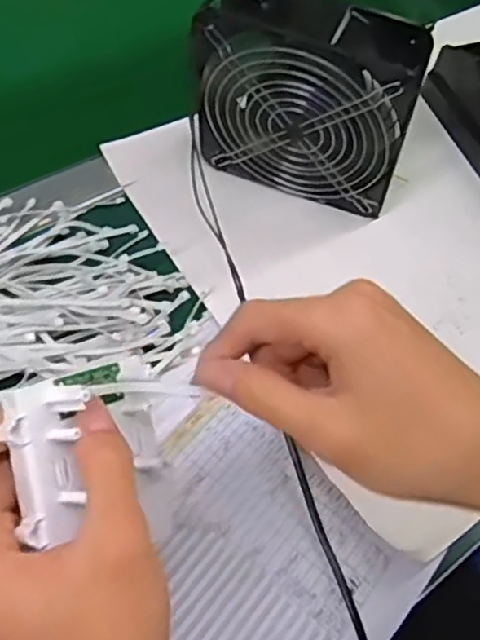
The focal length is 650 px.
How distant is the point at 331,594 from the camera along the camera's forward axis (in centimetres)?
36.9

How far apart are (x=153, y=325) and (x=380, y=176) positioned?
0.627 ft

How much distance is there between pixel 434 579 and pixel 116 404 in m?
0.21

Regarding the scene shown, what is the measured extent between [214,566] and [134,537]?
14.3 cm

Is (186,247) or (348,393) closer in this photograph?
(348,393)

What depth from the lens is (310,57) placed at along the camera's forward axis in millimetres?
390

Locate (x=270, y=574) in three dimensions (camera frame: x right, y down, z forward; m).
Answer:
(0.019, 0.140, 0.379)

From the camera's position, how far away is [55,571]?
0.24m

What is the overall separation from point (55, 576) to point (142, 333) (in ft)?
0.71

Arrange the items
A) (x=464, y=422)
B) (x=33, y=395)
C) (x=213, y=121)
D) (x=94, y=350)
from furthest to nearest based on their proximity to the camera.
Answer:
(x=213, y=121) → (x=94, y=350) → (x=33, y=395) → (x=464, y=422)

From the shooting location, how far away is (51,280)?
1.499 ft

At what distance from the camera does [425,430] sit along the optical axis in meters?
0.24

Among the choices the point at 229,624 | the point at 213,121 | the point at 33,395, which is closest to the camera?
the point at 33,395

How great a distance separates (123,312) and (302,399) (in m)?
0.21

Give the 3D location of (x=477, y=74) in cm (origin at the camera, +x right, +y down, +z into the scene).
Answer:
(19.6, -20.3, 49.6)

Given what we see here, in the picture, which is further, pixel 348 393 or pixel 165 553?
pixel 165 553

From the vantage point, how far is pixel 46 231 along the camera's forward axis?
0.48 meters

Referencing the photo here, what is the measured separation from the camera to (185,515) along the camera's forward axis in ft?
1.29

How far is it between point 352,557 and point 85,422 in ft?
0.62

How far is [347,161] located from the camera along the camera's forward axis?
0.45 m

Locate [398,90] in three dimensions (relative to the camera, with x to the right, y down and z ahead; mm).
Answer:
(99, -143, 380)

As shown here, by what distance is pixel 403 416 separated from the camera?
0.24 metres

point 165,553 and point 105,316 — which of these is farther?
point 105,316
